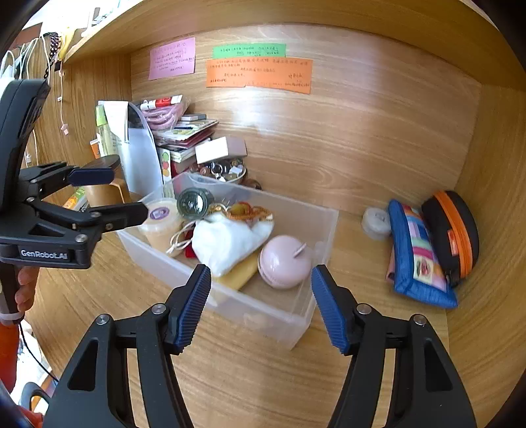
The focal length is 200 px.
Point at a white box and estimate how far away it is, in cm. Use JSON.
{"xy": [222, 147], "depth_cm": 33.5}
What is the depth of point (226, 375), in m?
0.158
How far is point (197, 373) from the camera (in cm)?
15.6
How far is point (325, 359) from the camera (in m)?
0.174
